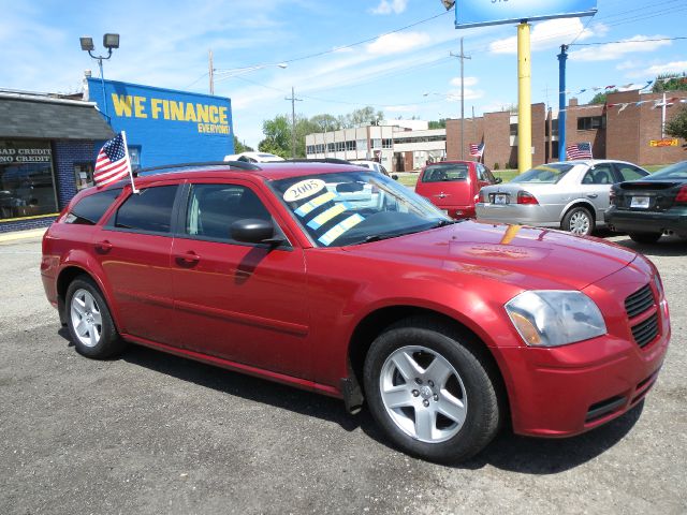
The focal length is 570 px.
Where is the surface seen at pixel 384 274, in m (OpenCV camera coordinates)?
(0.22, 0.09, 3.06)

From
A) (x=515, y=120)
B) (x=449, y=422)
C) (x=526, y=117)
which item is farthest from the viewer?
(x=515, y=120)

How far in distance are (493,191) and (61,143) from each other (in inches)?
570

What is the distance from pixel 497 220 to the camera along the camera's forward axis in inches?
400

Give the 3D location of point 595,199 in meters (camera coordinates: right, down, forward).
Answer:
(4.48, -1.04, 10.12)

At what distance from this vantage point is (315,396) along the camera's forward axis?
13.0ft

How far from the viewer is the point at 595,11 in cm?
2106

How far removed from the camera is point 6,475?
10.2ft

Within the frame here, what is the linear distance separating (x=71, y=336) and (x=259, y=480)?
10.00 ft

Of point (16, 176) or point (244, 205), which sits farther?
point (16, 176)

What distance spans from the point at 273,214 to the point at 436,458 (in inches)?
69.2

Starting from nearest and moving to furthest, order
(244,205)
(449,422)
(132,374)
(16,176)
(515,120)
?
1. (449,422)
2. (244,205)
3. (132,374)
4. (16,176)
5. (515,120)

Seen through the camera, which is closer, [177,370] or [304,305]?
[304,305]

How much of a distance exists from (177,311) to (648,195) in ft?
23.6

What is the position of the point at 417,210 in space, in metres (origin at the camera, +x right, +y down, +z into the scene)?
(0.55, -0.35, 4.21)

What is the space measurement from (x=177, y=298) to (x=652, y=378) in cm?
301

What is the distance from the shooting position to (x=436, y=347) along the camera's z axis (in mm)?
2869

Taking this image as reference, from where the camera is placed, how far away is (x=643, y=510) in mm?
2516

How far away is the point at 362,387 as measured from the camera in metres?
3.35

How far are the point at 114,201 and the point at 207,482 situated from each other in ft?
9.14

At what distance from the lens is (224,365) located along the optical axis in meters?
3.90

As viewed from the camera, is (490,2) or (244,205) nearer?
(244,205)

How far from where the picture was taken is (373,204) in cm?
397
